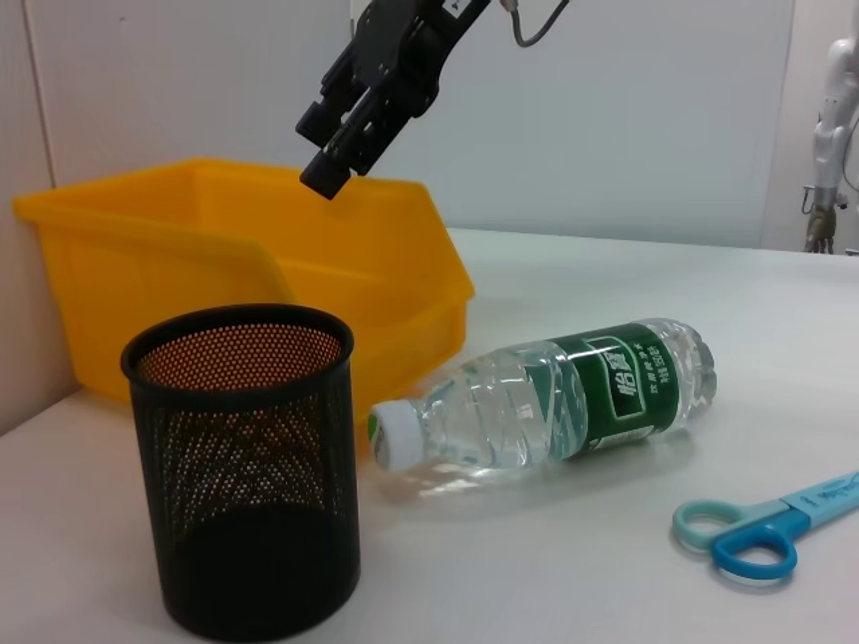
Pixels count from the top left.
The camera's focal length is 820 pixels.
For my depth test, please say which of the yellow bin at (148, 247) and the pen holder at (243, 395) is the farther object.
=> the yellow bin
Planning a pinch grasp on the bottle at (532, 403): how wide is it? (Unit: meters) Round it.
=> 0.06 m
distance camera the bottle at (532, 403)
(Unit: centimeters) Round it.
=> 39 cm
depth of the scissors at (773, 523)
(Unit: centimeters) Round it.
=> 35 cm
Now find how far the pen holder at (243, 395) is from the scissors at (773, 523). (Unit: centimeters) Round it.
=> 23 cm
